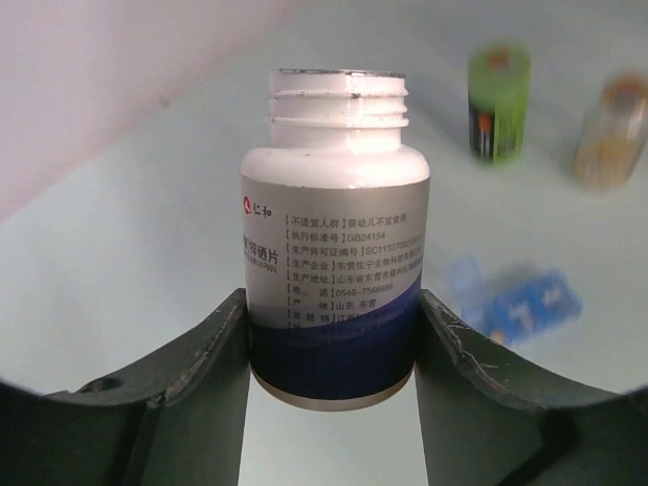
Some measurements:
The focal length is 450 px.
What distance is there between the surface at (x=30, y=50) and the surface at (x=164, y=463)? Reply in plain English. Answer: distance from the surface at (x=30, y=50) to the surface at (x=164, y=463) is roughly 0.613 metres
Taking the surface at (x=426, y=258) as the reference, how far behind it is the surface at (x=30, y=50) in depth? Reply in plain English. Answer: Subtracting the depth of the surface at (x=426, y=258) from that of the surface at (x=30, y=50) gives 0.111 metres.
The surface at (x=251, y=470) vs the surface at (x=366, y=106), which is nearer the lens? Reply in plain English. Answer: Between the surface at (x=251, y=470) and the surface at (x=366, y=106), the one more in the foreground is the surface at (x=366, y=106).
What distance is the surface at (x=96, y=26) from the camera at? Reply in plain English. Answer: The surface at (x=96, y=26) sits 0.551 metres from the camera.
